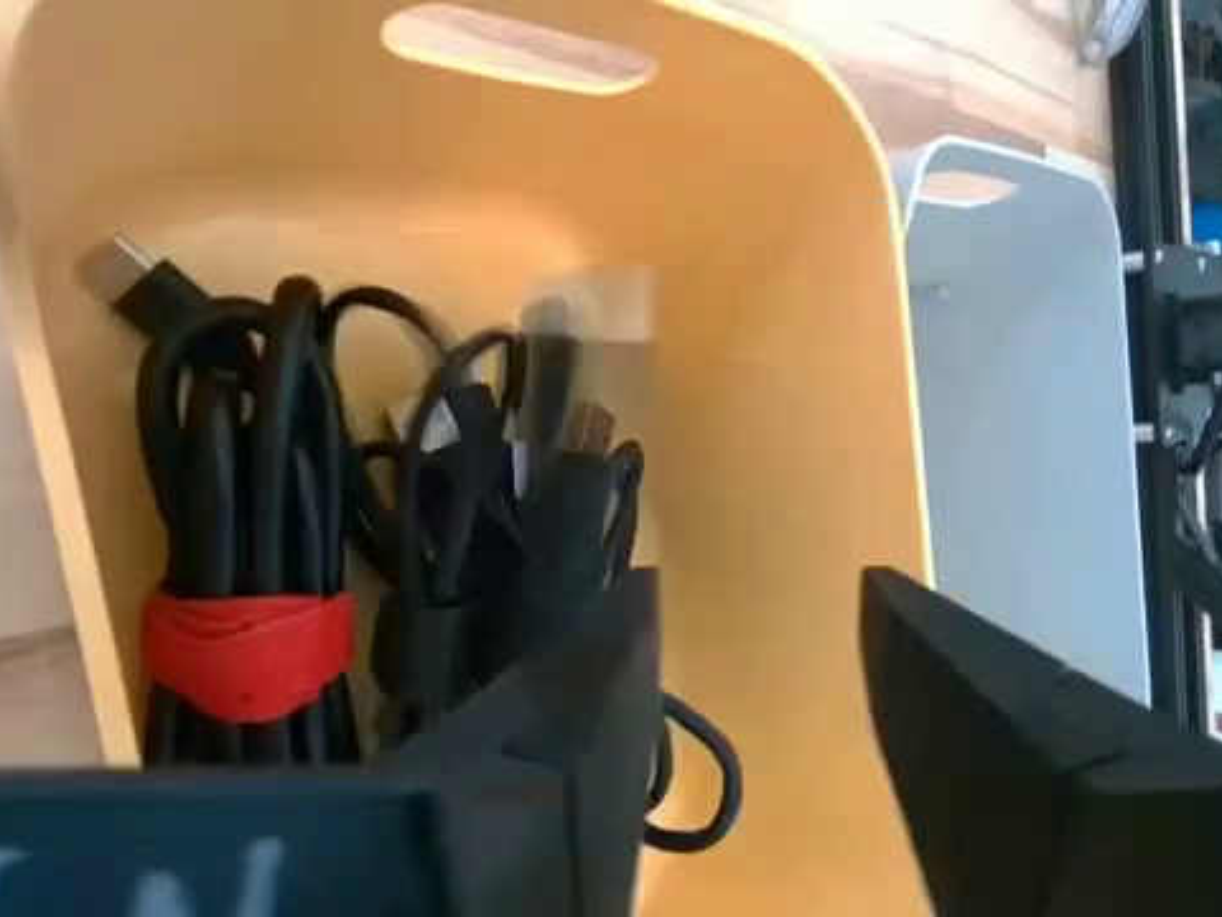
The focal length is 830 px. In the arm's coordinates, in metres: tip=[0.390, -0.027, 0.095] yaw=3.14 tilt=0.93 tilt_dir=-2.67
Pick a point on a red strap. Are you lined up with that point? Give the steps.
Red strap: at (245, 653)
Where the gripper would land if lowered straight down: (468, 575)
Error right in the picture ≈ -0.039 m
Error up in the picture ≈ -0.008 m
Picture right, in the arm's axes = (cos(yaw), sin(yaw)) = (cos(3.14), sin(3.14)) = (-1.000, 0.002)
Picture up, in the arm's axes = (-sin(yaw), cos(yaw)) = (-0.002, -1.000)
Move = error right · picture right + error up · picture up = -0.039 · (-1.000, 0.002) + (-0.008) · (-0.002, -1.000) = (0.039, 0.008) m
Goal = tip + move = (0.390, -0.027) + (0.039, 0.008) = (0.429, -0.019) m
Distance to move = √(0.039² + 0.008²) = 0.040 m
Lined up (within 0.02 m)? 0.040 ≥ 0.02, so no
